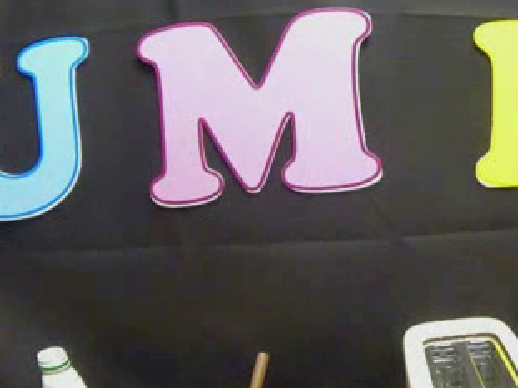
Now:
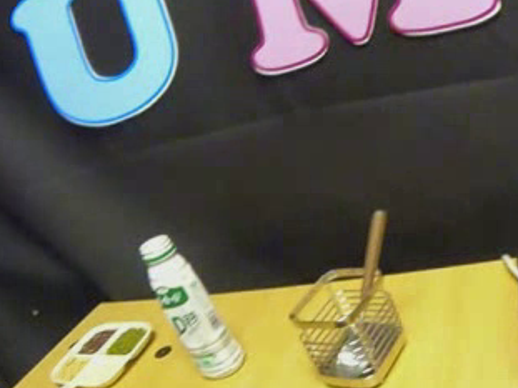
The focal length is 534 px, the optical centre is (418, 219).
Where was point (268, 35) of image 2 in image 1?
[170, 169]
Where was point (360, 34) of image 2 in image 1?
[254, 183]
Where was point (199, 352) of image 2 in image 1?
out of view
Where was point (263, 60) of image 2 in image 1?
[161, 192]
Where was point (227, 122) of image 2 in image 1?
[117, 243]
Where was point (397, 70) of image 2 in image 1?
[280, 221]
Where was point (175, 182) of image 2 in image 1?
[52, 290]
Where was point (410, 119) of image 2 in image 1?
[284, 263]
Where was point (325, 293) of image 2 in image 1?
out of view
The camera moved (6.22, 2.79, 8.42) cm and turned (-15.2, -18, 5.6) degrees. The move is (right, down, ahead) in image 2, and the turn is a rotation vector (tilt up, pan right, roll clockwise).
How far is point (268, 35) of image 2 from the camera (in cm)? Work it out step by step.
Same point in image 1: (170, 169)
Lens distortion: too large to triangulate
Estimated depth ≈ 71.6 cm
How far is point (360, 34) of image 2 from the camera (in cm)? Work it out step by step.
Same point in image 1: (254, 183)
Lens distortion: too large to triangulate
Estimated depth ≈ 71.3 cm
